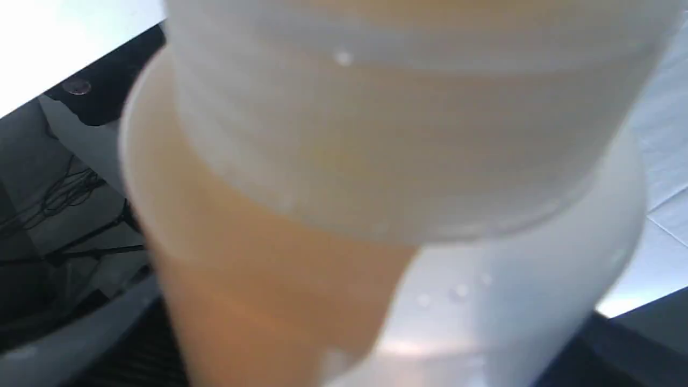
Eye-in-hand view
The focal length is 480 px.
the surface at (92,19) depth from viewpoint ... 33.6 cm
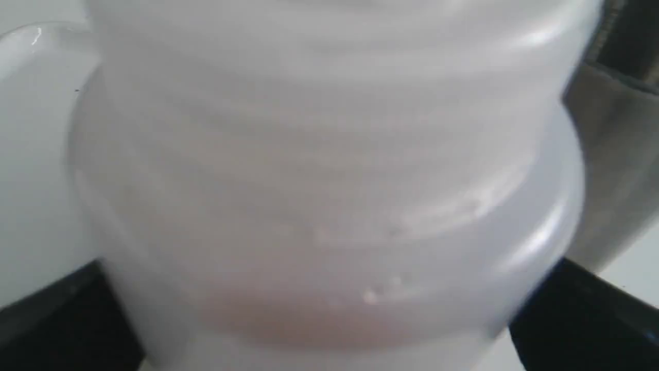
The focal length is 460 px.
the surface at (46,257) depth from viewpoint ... 19.1 cm
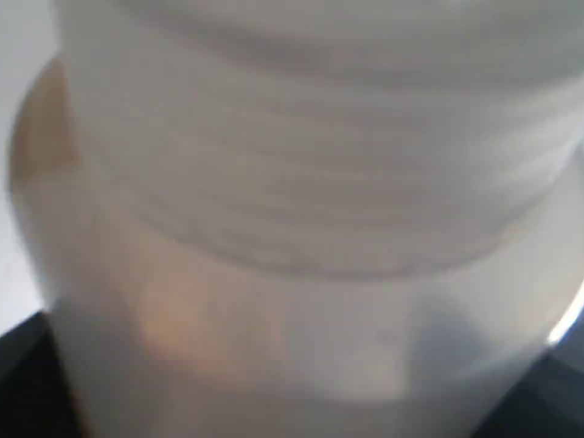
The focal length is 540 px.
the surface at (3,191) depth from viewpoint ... 31.8 cm
